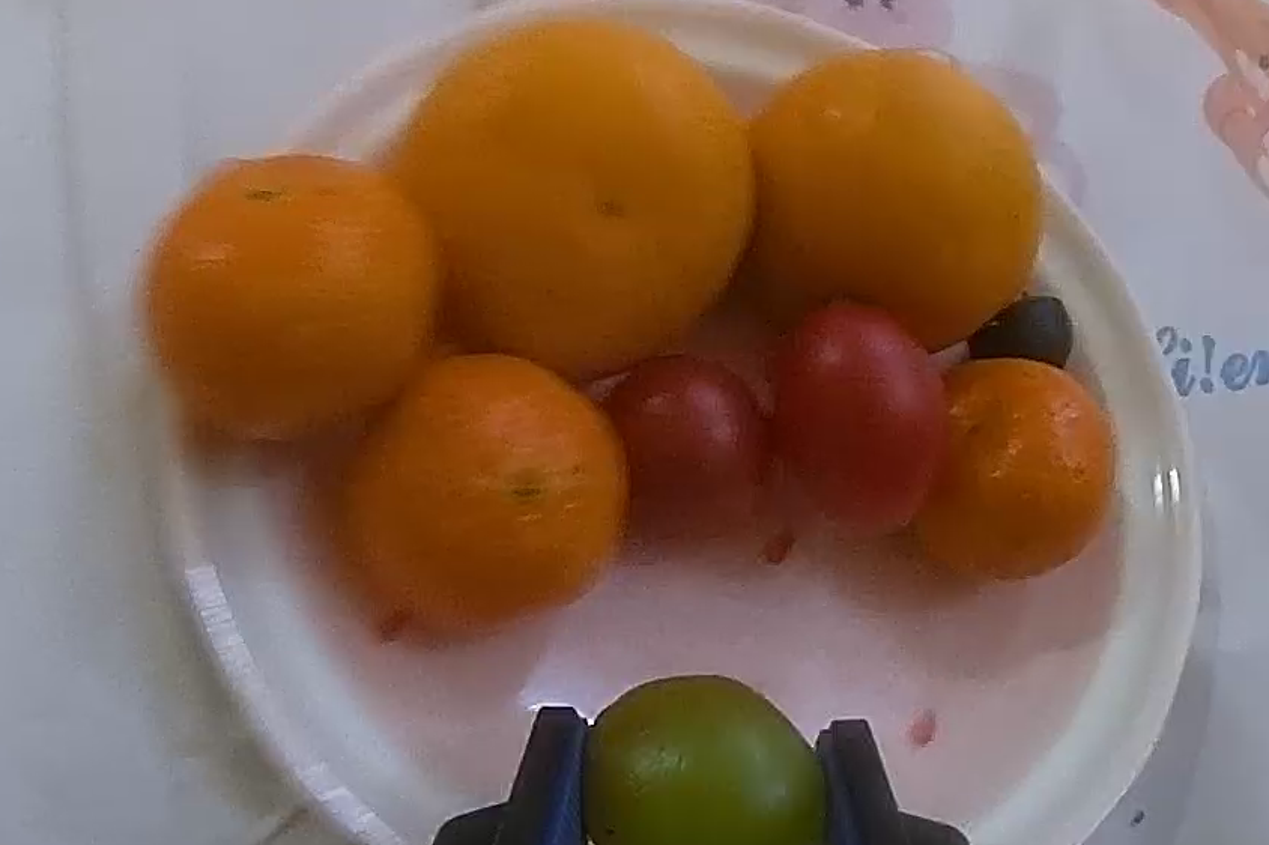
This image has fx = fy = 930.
Could you tell me the width of the small red tomato located at (x=856, y=382)? (Unit: centimetres)
2.9

The small green fruit located at (x=705, y=796) — depth? (Unit: centimetres)
10.6

Report the depth value at the small red tomato located at (x=856, y=382). (Unit: centimetres)
15.1

Quick check: how far is the small green fruit located at (x=705, y=796) from the pink plate located at (x=1014, y=708)? (Unit: centimetres)
8.7

Need depth of the pink plate located at (x=1014, y=708) from the camera. (Unit: centimetres)
16.9

